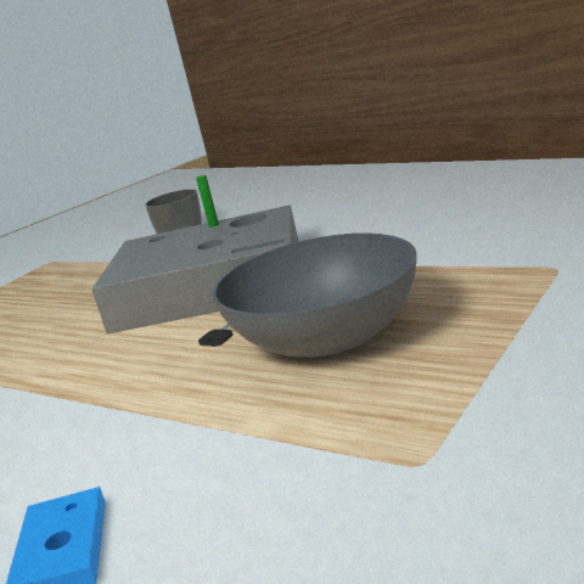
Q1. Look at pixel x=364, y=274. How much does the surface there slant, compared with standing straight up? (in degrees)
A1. 35°

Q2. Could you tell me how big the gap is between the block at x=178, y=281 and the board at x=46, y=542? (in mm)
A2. 255 millimeters

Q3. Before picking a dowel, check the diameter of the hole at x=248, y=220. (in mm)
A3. 39 millimeters

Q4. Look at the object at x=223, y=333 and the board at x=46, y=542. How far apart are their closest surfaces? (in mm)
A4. 188 millimeters

